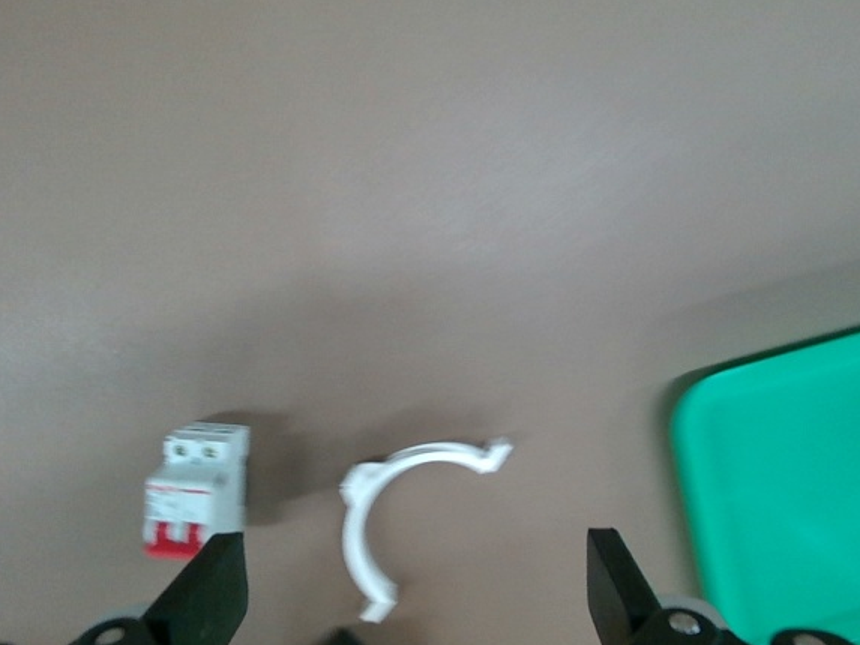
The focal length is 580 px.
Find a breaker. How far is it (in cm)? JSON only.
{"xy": [198, 489], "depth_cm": 33.9}
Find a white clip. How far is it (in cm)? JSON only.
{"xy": [363, 485], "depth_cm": 38.6}
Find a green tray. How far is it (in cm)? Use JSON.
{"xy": [812, 479], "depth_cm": 40.8}
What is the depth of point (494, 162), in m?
0.368
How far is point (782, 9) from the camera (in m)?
0.361
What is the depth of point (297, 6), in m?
0.348
